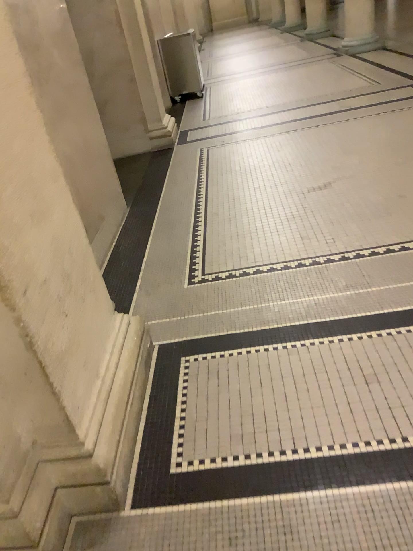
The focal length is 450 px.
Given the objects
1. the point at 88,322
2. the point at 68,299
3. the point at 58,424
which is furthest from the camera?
the point at 88,322

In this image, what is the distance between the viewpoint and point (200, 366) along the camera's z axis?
1.99 meters

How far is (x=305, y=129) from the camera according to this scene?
4945 millimetres

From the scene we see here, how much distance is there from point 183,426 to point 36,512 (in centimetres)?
59

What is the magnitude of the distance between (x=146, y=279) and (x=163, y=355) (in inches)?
29.0

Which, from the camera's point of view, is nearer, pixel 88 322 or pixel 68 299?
pixel 68 299

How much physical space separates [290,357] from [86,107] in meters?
2.32

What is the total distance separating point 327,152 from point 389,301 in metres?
2.35

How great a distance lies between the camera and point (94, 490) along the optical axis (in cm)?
144

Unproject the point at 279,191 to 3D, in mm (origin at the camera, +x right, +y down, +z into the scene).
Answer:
(579, -608, 3549)

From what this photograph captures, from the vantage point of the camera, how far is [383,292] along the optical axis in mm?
2184

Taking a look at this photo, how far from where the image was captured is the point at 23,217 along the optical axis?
129 cm

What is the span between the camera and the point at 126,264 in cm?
297

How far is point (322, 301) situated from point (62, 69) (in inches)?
82.8

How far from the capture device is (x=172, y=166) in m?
4.67

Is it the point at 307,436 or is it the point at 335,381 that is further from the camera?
the point at 335,381

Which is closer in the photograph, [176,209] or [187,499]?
[187,499]

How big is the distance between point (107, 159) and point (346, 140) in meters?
2.31

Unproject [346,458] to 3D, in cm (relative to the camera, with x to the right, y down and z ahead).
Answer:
(45, 61, 146)

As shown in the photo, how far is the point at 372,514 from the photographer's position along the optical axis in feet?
4.22

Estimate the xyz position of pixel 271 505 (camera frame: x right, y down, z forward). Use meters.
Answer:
(0.20, 0.70, 1.36)

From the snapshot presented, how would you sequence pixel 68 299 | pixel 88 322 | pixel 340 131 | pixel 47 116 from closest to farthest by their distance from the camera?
1. pixel 68 299
2. pixel 88 322
3. pixel 47 116
4. pixel 340 131

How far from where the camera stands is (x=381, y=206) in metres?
3.00
